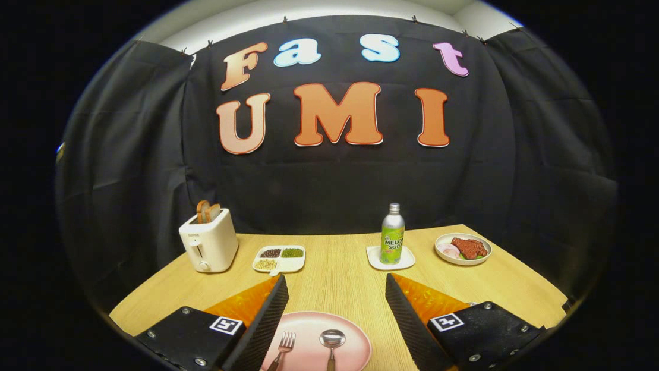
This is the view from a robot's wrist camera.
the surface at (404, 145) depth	73.8 centimetres
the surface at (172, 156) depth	76.5 centimetres
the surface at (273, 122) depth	76.9 centimetres
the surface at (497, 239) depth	71.3 centimetres
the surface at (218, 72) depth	74.0 centimetres
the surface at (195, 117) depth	78.7 centimetres
